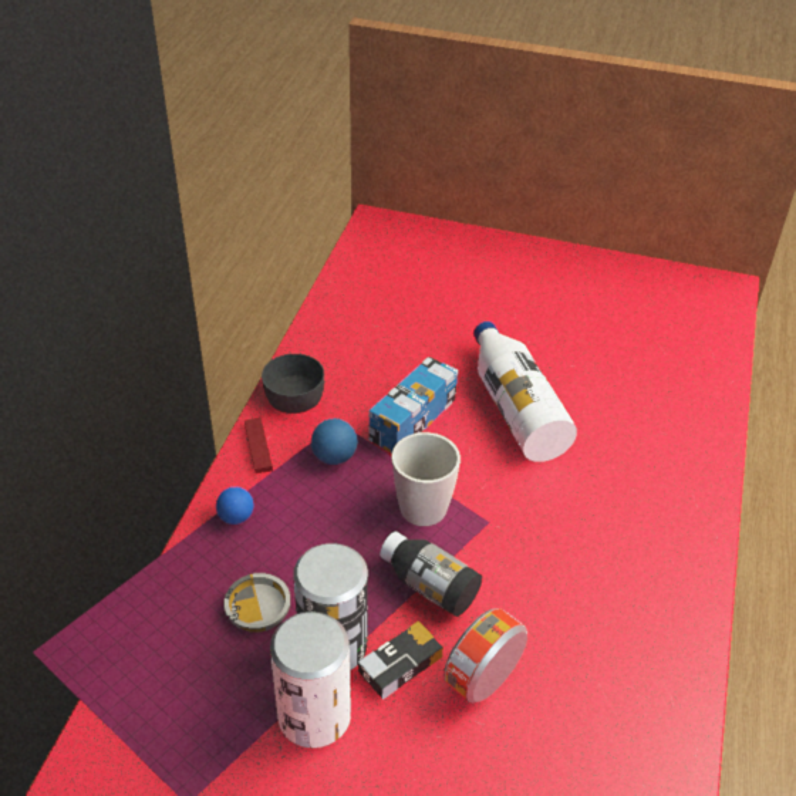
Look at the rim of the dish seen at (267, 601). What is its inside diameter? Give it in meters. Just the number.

0.056

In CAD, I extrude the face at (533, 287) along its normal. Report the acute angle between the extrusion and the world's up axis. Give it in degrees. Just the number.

0

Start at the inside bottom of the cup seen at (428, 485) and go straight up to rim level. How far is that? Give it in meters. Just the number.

0.075

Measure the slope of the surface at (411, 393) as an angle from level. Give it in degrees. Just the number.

0

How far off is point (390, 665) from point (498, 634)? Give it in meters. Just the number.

0.116

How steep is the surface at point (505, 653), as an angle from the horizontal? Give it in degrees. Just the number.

89

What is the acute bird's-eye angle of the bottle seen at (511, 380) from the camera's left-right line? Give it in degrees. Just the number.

71

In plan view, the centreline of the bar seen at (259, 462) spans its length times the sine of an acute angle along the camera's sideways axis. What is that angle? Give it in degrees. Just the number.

15

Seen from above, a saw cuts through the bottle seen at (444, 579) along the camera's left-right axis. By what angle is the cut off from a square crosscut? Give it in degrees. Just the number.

53

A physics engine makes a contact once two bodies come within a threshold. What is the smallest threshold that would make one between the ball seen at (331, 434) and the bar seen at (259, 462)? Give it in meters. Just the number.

0.047

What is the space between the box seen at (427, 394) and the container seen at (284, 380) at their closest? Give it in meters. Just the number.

0.080

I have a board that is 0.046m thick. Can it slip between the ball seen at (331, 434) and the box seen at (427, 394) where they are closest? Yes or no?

no

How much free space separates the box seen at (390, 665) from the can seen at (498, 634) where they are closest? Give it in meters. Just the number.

0.026

